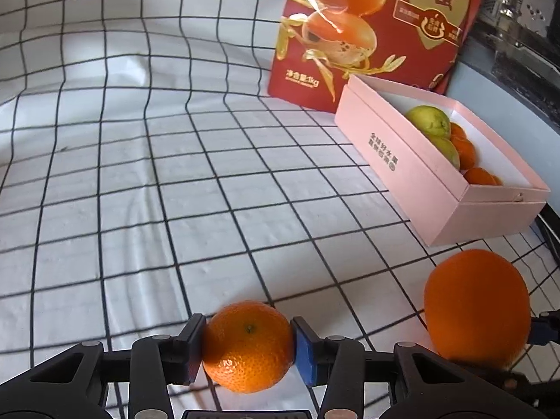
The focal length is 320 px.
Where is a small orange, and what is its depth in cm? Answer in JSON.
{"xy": [248, 343], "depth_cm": 11.9}
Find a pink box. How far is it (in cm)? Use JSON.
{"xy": [446, 209], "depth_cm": 21.1}
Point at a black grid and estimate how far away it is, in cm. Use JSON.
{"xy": [128, 186], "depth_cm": 23.6}
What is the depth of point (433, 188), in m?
0.221
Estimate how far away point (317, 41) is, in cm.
30.7
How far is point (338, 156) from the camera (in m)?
0.304
